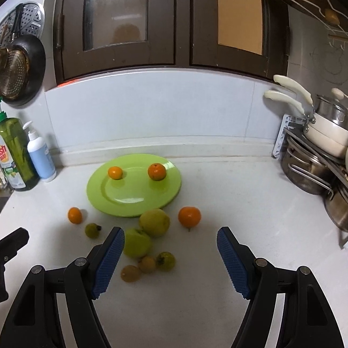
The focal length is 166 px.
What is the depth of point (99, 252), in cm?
8.5
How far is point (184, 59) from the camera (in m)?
0.365
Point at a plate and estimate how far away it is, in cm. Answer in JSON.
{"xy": [131, 203], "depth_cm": 33.2}
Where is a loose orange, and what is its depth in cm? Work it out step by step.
Position in the image: (189, 217)
Opposite edges: (181, 208), (197, 224)
Size in pixels = √((197 - 181)² + (224 - 208)²) = 23 px
Actual size ≈ 4.0 cm
Distance from the camera = focal length · actual size / size in pixels = 166 · 4.0 / 23 = 28.9 cm
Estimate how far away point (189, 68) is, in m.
0.368
